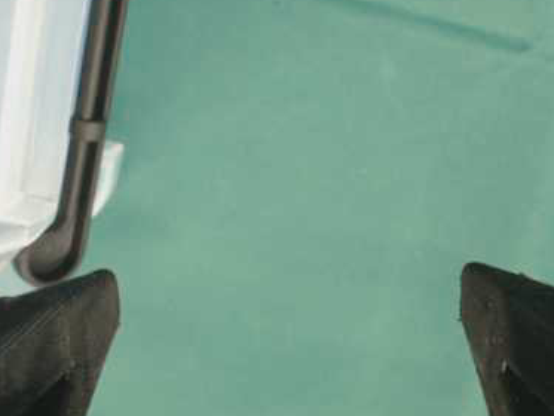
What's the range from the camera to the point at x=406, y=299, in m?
0.383 m
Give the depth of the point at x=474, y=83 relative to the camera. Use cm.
35.6 cm
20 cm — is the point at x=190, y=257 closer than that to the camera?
no
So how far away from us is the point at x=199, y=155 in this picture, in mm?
373 mm
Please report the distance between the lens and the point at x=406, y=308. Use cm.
38.4 cm
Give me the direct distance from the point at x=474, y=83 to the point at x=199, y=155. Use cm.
10.7 cm
